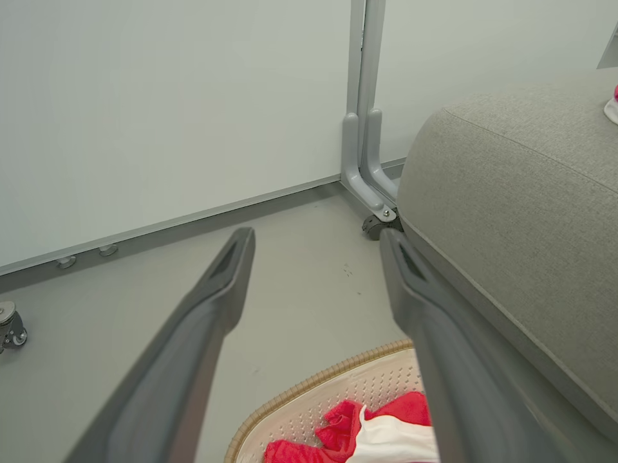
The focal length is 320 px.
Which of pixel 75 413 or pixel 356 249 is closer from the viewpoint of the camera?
pixel 75 413

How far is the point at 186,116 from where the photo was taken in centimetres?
57.4

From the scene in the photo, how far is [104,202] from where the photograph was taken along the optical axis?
60.1cm

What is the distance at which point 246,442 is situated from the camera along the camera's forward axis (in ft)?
1.03

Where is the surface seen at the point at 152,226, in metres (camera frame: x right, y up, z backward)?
(-0.334, 0.012, -0.677)

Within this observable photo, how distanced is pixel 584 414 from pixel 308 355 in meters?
0.39

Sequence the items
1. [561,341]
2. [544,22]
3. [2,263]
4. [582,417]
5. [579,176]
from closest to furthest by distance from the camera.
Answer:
1. [579,176]
2. [561,341]
3. [582,417]
4. [2,263]
5. [544,22]

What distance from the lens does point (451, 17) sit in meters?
0.69

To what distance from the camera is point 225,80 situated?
568 mm

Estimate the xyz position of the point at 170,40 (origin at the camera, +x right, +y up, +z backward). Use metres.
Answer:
(-0.222, 0.309, -0.493)

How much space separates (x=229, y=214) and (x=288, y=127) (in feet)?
0.93

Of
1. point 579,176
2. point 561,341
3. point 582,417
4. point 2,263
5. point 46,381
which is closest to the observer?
point 579,176

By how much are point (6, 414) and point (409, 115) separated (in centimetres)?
98.7

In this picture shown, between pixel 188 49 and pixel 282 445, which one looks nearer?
pixel 282 445

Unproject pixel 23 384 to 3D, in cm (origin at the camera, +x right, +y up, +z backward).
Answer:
(-46.4, -25.0, -49.8)

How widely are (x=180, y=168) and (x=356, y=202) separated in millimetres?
445

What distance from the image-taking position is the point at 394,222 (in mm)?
715

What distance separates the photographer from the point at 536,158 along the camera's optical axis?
0.39 meters

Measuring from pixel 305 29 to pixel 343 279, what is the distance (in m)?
0.49

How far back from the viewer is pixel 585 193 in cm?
34.1

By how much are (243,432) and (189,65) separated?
0.55 meters

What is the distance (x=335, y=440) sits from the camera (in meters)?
0.39

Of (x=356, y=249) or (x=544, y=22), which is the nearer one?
(x=356, y=249)
